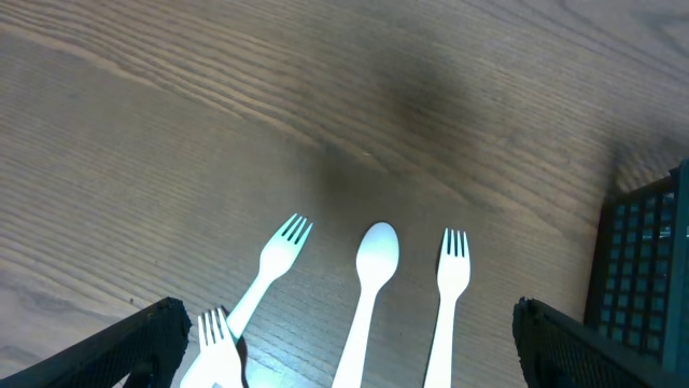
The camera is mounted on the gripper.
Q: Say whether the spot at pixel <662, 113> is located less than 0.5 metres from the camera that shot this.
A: Yes
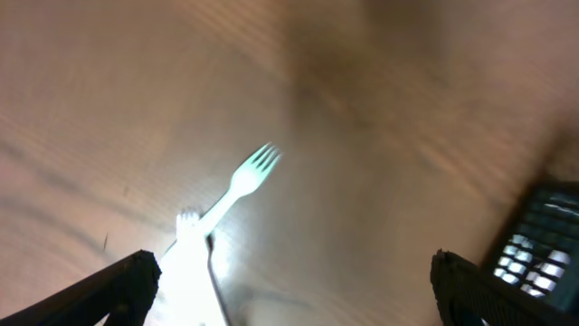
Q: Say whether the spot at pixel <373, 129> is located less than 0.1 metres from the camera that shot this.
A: No
